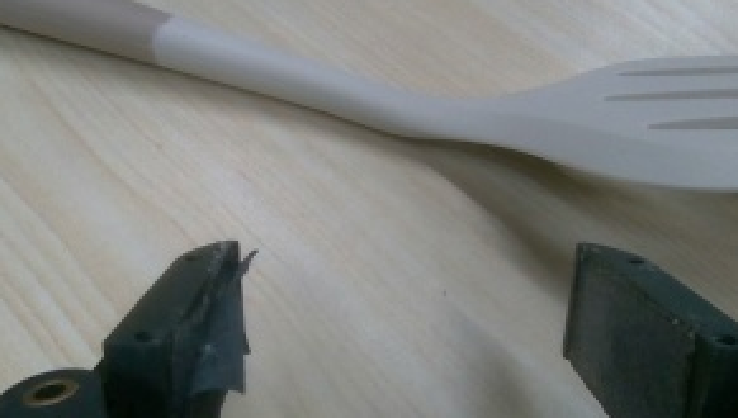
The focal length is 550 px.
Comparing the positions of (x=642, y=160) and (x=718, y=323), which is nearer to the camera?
(x=718, y=323)

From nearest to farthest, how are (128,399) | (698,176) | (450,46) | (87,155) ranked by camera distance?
(128,399) → (698,176) → (87,155) → (450,46)

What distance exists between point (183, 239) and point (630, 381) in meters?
0.100

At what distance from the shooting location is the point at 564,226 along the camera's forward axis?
0.476ft

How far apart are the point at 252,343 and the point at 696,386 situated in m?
0.087

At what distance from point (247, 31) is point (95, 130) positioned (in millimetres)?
53

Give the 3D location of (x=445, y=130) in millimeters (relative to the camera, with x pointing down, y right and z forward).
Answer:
(-21, 20, 148)

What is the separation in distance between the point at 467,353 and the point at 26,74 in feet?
0.458

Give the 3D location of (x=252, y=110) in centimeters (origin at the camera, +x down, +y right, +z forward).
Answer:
(-2.7, -3.2, 15.2)

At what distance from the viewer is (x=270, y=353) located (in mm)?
121

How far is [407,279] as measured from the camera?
5.25 inches

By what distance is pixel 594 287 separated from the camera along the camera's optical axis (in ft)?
0.299

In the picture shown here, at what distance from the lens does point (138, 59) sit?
0.509ft

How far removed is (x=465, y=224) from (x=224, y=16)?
0.313ft

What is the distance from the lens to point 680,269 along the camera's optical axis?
0.143 meters

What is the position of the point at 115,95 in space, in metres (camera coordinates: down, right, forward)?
(-0.031, -0.070, 0.150)

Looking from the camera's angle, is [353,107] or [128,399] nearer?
[128,399]

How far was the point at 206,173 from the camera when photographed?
0.141 meters

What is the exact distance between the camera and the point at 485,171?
150 mm

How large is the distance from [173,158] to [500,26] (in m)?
0.106

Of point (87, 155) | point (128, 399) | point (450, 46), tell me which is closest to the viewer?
point (128, 399)

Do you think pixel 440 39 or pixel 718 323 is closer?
pixel 718 323

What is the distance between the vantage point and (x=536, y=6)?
18.1cm
